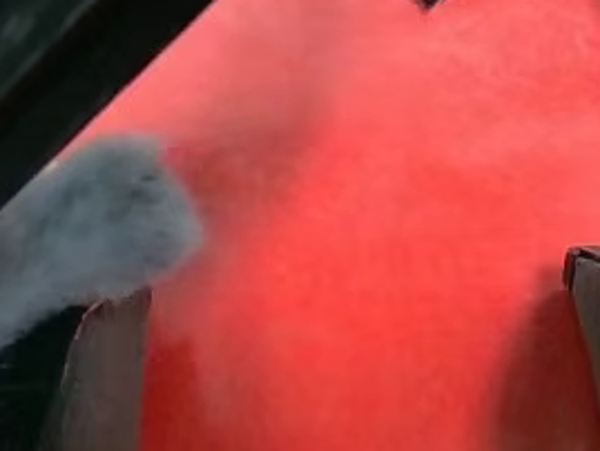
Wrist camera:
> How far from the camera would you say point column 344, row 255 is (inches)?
Approximately 4.5 in.
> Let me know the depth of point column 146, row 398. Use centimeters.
About 10.6 cm.
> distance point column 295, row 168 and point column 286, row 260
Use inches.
About 0.6 in, straight-line.
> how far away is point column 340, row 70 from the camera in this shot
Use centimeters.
Point column 340, row 70 sits about 13.0 cm away.
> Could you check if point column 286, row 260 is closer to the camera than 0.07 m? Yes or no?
no
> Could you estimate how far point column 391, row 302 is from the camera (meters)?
About 0.111 m from the camera.
